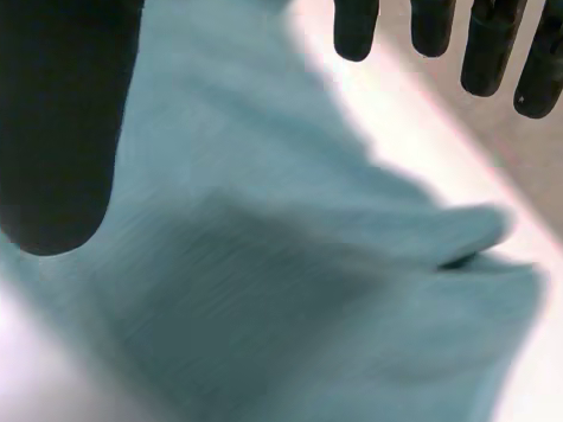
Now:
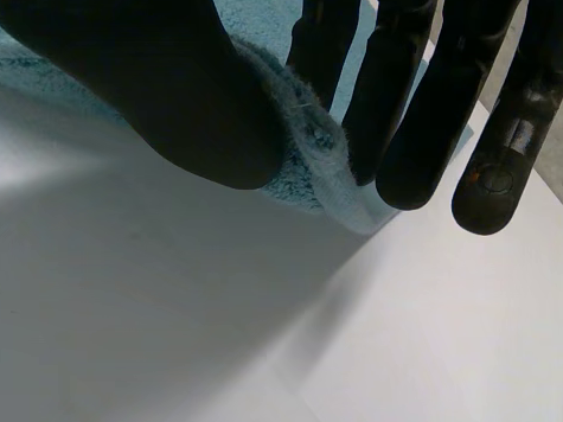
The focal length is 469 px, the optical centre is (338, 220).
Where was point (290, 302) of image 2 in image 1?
out of view
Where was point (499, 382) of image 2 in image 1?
out of view
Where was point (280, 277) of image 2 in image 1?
out of view
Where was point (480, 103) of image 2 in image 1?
out of view
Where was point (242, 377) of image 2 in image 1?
out of view
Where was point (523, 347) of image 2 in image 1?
out of view
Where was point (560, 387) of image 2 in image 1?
out of view
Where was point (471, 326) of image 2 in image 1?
out of view
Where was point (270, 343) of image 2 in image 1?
out of view
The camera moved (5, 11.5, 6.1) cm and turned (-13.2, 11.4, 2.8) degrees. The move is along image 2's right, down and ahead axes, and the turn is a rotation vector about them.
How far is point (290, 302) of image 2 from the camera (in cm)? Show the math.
Match in image 1: out of view, so can't triangulate
Depth ≈ 18.5 cm
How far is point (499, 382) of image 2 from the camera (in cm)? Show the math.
Match in image 1: out of view, so can't triangulate
Depth ≈ 26.2 cm
